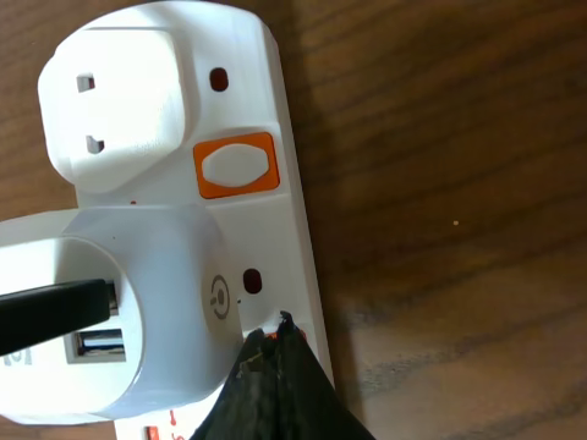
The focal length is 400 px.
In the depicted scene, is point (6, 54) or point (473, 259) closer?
point (473, 259)

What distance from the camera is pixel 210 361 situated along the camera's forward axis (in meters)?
0.080

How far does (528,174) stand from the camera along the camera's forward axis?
11.2cm

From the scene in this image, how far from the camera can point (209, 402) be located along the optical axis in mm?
107

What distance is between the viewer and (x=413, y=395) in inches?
4.76

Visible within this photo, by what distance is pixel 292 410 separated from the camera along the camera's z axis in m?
0.066

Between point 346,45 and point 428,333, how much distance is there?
89 mm

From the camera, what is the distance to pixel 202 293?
0.079 metres

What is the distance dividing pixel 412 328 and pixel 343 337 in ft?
0.068

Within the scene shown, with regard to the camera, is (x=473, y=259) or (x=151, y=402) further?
(x=473, y=259)

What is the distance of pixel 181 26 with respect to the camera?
105mm

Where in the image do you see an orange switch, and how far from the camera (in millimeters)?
[236, 168], 106 millimeters

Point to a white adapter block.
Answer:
[166,293]

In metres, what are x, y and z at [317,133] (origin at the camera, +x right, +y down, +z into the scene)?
(0.007, -0.027, 0.124)

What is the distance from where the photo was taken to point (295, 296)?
0.354 feet

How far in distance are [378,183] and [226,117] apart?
0.048m

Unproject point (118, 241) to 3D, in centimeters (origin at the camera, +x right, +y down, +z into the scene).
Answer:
(-3.5, 0.4, 7.7)

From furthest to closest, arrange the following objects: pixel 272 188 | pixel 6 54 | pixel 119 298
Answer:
pixel 6 54 > pixel 272 188 > pixel 119 298
